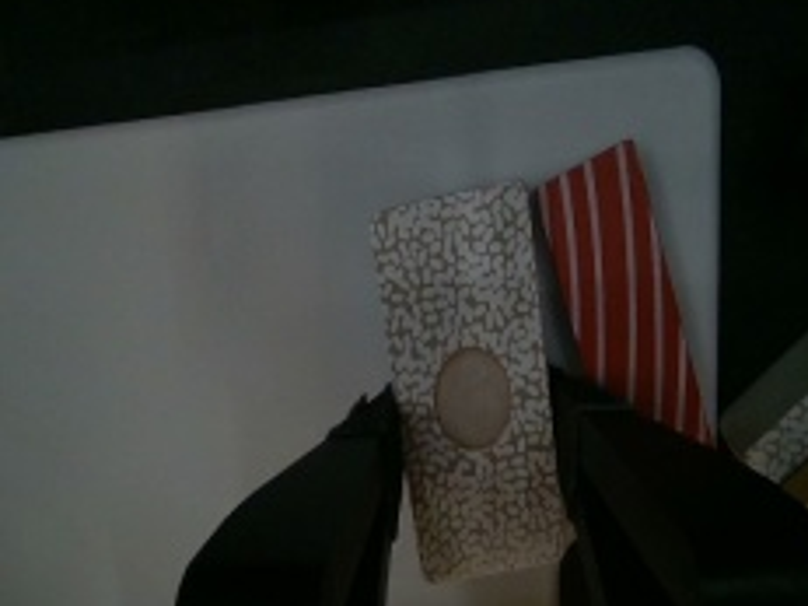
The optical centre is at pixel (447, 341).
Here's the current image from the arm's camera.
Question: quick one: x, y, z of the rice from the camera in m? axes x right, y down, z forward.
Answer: (0.005, 0.014, 0.129)

